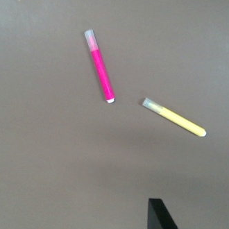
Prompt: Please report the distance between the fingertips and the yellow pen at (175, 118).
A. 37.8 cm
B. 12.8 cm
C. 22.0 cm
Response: A

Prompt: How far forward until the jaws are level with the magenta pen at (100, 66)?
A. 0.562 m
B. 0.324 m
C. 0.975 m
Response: B

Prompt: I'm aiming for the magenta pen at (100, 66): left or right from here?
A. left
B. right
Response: B

